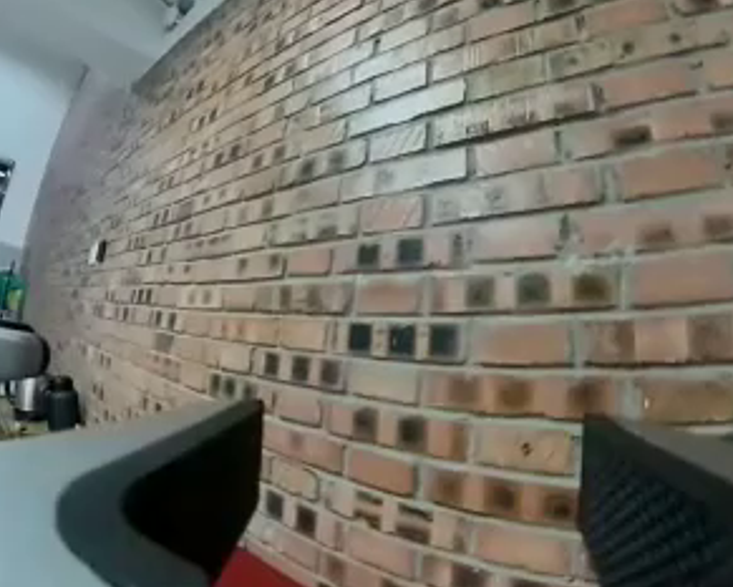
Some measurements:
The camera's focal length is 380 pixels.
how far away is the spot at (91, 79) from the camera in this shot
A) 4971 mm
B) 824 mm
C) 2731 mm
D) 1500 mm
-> C) 2731 mm
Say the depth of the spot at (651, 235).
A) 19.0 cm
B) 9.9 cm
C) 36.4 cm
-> C) 36.4 cm
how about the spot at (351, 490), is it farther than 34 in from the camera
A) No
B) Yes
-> A) No
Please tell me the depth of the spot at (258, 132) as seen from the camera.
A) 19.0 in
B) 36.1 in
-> B) 36.1 in
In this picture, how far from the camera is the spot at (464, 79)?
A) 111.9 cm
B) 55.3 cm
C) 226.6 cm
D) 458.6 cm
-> B) 55.3 cm
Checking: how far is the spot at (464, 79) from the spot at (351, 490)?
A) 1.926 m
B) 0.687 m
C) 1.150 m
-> B) 0.687 m
